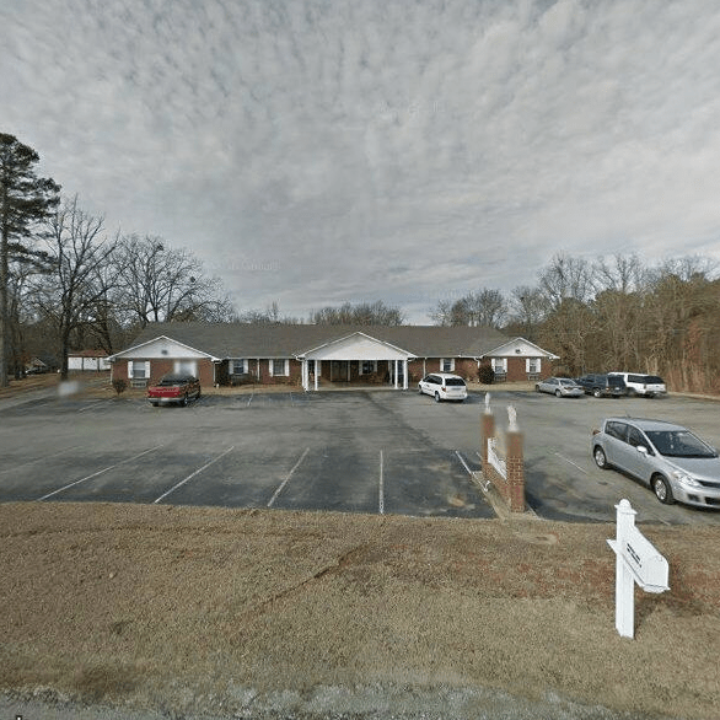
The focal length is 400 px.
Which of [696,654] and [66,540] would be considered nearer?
[696,654]

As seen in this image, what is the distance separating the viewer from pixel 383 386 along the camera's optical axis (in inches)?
1314

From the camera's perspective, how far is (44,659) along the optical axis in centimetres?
340

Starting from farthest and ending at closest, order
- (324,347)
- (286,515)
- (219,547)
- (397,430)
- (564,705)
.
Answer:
(324,347), (397,430), (286,515), (219,547), (564,705)

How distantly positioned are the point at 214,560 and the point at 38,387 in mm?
40908

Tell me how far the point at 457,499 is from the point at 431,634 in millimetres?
4446

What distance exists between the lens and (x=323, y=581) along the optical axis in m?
4.64

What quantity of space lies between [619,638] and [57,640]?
513cm

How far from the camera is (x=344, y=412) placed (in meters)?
20.0

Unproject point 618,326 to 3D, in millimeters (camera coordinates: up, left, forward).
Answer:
(3361, -25536, 39786)

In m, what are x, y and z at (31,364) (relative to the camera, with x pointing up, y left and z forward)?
(-0.72, 55.07, 65.19)

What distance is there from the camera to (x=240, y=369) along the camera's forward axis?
110ft

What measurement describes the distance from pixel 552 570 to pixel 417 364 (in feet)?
105

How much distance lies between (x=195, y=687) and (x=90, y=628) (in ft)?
4.77

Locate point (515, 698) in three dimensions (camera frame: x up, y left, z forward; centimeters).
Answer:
(-252, -116, 307)

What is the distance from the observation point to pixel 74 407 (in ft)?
76.2

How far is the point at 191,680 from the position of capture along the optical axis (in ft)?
10.5

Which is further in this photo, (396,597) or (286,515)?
(286,515)

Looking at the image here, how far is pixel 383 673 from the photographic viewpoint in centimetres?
331

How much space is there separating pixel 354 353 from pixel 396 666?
28888 millimetres

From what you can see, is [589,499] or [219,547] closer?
[219,547]

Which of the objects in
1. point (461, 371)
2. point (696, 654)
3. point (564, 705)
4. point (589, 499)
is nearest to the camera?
point (564, 705)

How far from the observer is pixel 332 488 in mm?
8657
